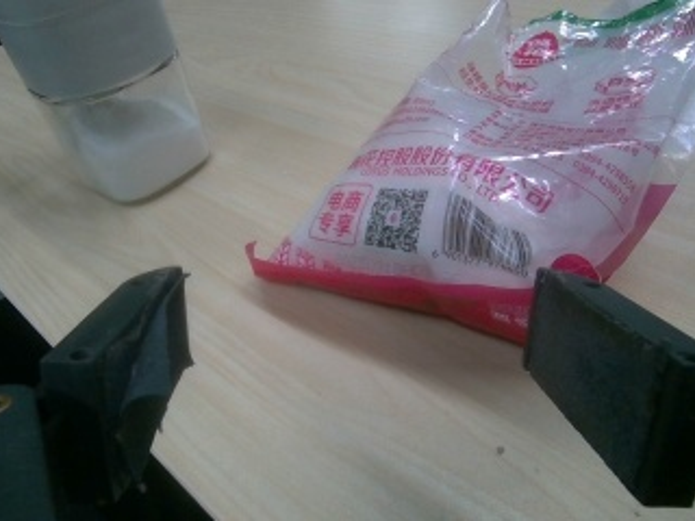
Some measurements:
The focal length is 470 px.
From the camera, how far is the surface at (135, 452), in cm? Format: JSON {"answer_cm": 7.1}
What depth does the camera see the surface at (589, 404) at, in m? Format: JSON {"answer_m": 0.083}
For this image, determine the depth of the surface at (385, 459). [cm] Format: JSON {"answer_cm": 15.4}
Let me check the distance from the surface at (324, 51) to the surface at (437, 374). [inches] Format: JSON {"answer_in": 12.3}
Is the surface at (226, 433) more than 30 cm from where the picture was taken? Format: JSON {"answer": false}
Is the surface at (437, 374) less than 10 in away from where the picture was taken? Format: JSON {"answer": true}
